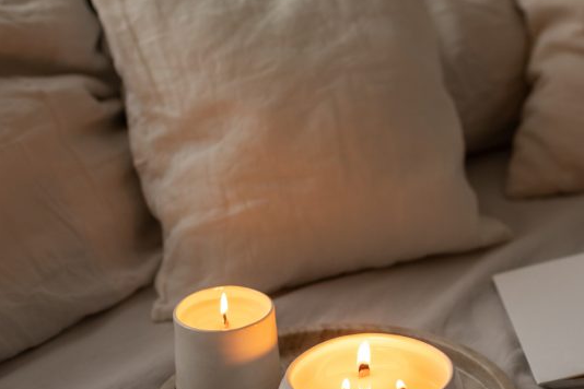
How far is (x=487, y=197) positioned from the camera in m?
1.49

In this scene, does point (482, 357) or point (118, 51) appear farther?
point (118, 51)

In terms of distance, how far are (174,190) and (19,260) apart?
7.1 inches

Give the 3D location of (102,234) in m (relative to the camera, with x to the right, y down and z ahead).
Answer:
(-0.21, 0.04, 1.25)

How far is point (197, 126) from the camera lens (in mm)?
1249

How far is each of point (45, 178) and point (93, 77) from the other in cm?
18

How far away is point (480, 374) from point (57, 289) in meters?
0.45

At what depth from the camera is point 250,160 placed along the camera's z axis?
1214 mm

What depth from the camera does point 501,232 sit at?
133 cm

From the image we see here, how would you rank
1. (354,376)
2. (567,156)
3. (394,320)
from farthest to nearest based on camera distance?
(567,156) > (394,320) > (354,376)

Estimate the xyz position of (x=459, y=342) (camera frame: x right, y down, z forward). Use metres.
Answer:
(0.17, 0.15, 1.09)

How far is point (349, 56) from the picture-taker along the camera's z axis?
1261 millimetres

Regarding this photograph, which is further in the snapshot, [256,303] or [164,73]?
[164,73]

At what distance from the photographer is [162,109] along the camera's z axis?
126cm

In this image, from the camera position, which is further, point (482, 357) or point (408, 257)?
point (408, 257)

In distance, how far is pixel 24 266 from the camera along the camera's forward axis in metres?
1.17

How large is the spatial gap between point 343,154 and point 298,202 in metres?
0.07

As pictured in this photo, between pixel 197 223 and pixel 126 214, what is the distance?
0.34 feet

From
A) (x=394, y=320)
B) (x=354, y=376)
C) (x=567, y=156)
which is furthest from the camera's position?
(x=567, y=156)

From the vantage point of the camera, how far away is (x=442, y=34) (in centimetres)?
153

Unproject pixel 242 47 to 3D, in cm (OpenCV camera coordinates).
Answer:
(-5, -16, 124)

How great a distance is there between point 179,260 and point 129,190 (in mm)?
123

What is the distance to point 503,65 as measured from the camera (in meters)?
1.56
